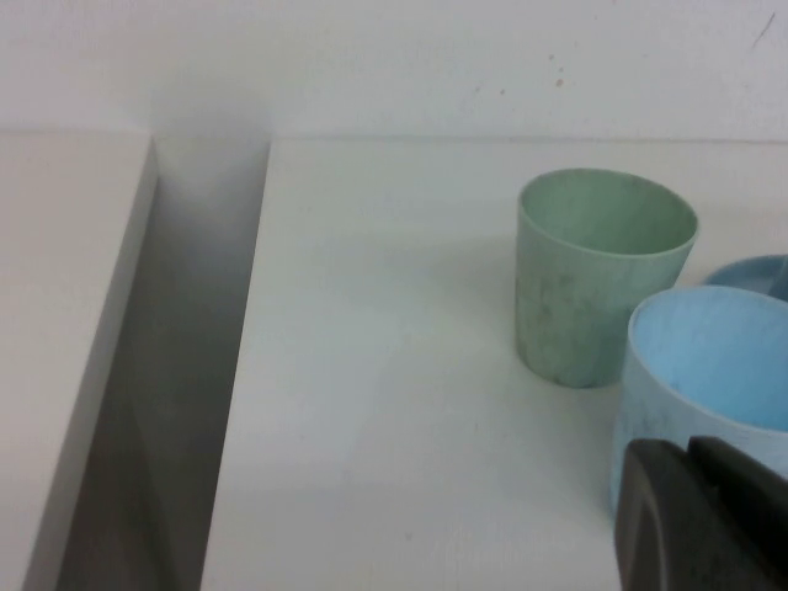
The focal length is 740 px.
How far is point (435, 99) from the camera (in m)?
0.605
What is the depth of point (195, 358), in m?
0.764
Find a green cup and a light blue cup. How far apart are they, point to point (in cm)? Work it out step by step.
Green cup: at (606, 237), depth ≈ 38.3 cm
Light blue cup: at (707, 347), depth ≈ 30.6 cm
Gap across the image ≈ 5.6 cm
Depth gap = 38.3 - 30.6 = 7.7 cm
Straight-line distance = √(gap across the image² + depth gap²) = √(5.6² + 7.7²) = 9.5 cm
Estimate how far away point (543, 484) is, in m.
0.324
